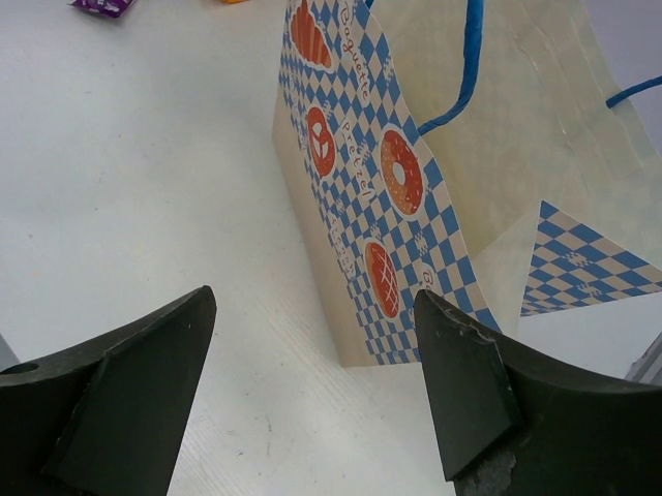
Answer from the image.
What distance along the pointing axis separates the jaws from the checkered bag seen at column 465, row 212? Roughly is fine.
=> The checkered bag seen at column 465, row 212 is 0.21 m ahead.
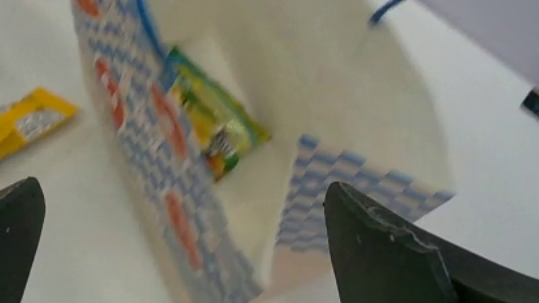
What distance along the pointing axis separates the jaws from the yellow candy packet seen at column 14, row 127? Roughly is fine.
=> The yellow candy packet seen at column 14, row 127 is 0.23 m ahead.
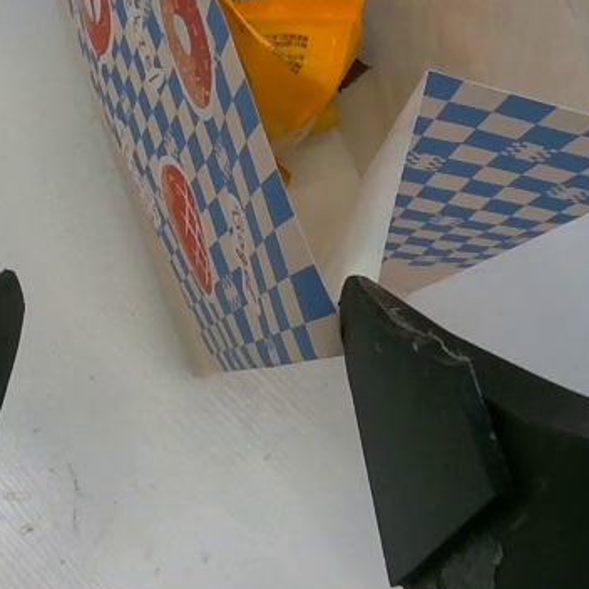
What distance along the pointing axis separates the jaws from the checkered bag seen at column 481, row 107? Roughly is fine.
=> The checkered bag seen at column 481, row 107 is 0.05 m ahead.
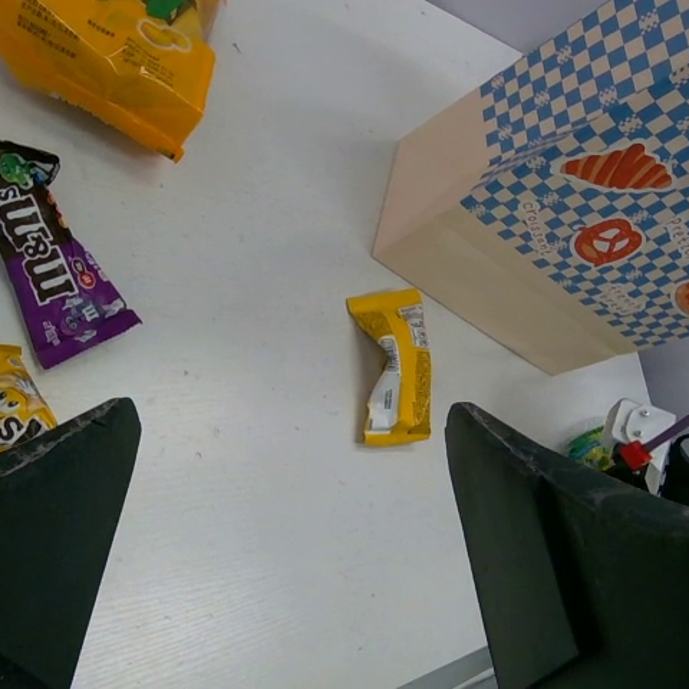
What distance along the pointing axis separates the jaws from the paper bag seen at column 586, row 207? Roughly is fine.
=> The paper bag seen at column 586, row 207 is 0.25 m ahead.
